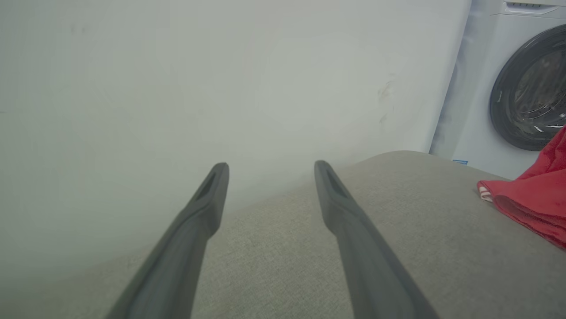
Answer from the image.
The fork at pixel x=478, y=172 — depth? I can't tell, because I don't see any fork.
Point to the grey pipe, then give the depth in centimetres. I can't find the grey pipe in this picture.
